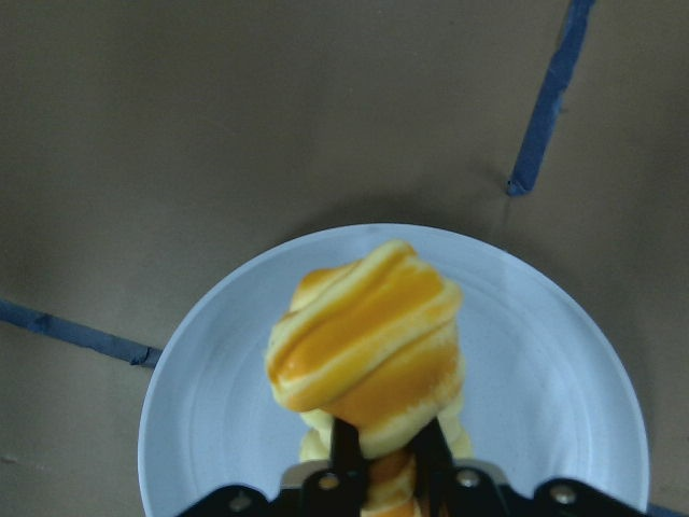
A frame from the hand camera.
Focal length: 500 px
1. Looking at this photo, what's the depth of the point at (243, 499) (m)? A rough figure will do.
0.11 m
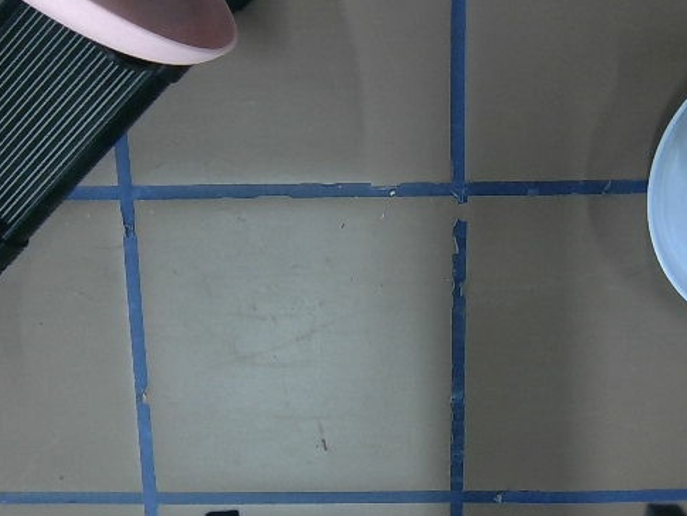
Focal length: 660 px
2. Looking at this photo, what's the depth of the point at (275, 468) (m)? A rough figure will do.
0.51 m
